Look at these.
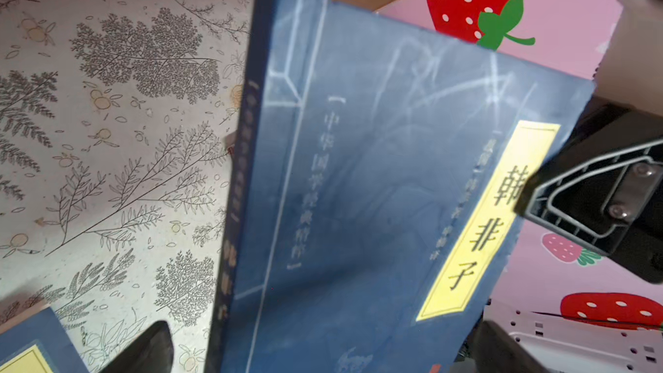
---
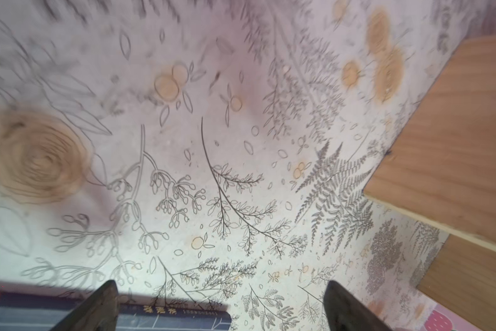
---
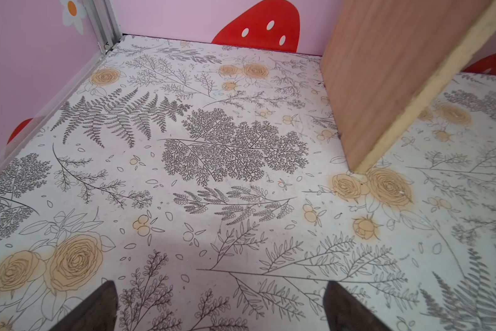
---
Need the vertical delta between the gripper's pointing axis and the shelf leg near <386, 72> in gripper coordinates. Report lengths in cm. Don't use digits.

Up: eight centimetres.

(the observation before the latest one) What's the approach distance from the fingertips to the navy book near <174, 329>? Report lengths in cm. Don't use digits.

Two centimetres.

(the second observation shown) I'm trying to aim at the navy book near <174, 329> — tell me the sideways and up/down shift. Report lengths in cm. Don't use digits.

Left: three centimetres, then down: seven centimetres.

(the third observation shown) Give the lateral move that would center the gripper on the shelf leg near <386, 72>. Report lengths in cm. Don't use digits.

Right: fourteen centimetres.

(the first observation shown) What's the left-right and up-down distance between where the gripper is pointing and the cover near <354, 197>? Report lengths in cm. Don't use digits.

Right: one centimetre, then up: three centimetres.

